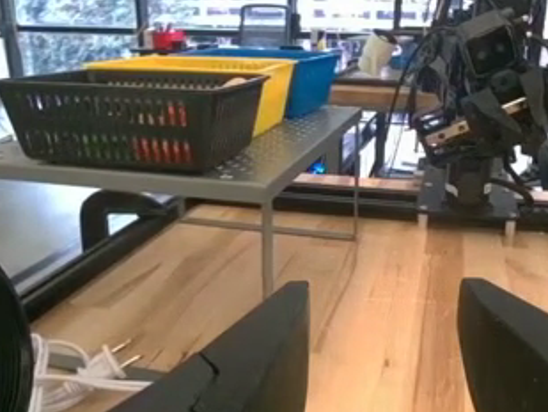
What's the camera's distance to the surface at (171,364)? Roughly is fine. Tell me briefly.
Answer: Depth: 44cm.
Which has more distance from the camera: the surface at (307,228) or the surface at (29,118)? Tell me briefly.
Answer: The surface at (307,228), it's more distant.
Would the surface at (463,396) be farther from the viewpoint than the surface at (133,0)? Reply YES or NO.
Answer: NO.
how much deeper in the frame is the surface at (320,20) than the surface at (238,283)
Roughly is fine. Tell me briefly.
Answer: About 361cm.
